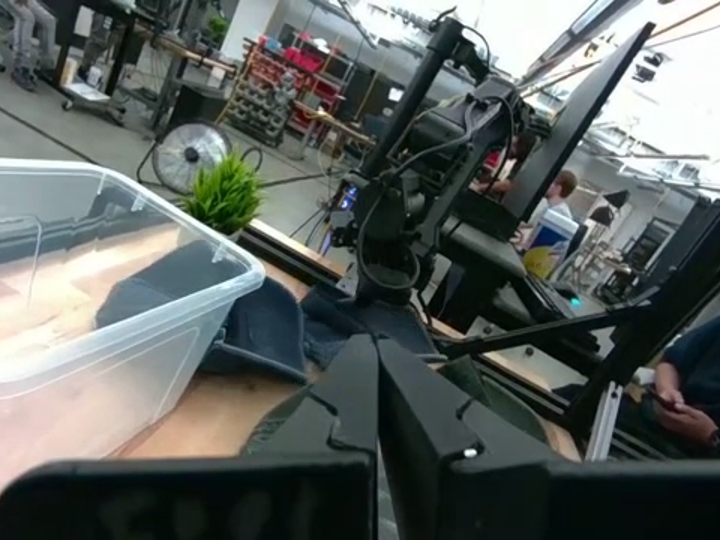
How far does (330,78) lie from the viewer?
176.31 inches

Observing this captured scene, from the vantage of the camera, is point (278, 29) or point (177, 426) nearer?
point (177, 426)

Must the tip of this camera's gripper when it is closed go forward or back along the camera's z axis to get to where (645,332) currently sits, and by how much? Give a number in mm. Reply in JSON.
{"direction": "forward", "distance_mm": 608}

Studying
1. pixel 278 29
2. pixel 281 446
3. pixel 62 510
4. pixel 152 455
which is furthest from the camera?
pixel 278 29

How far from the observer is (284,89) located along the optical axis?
444.8 cm

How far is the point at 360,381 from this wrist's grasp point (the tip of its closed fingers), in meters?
0.029

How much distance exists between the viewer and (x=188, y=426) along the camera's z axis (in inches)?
14.60

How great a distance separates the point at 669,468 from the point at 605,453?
0.717m

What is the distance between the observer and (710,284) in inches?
26.10

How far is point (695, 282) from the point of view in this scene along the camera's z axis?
2.195 ft

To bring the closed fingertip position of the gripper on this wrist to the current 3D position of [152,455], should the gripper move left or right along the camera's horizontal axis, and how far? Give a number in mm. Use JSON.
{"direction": "left", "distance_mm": 153}

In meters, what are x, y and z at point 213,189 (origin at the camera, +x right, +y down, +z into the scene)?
(-0.201, -0.110, 0.659)

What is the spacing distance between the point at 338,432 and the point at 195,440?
1.117 ft

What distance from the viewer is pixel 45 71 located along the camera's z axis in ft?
13.240

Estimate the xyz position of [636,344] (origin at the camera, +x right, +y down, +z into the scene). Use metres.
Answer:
(0.406, 0.110, 0.730)

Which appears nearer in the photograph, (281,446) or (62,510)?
(62,510)

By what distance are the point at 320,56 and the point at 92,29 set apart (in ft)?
6.443

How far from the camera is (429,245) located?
0.619m

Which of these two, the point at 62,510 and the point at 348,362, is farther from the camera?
the point at 348,362

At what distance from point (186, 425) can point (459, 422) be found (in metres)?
0.353

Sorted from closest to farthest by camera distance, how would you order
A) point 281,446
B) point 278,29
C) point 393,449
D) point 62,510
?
point 62,510
point 281,446
point 393,449
point 278,29

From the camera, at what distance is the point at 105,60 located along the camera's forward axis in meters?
4.094

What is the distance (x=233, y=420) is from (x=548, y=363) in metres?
0.570

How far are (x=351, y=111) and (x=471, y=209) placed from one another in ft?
11.895

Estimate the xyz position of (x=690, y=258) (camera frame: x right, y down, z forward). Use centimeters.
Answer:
(43.9, -1.5, 66.3)

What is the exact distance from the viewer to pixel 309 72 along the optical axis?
4451 mm

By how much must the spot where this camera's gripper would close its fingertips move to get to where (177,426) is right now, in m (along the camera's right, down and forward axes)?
(-0.145, 0.101, 0.256)
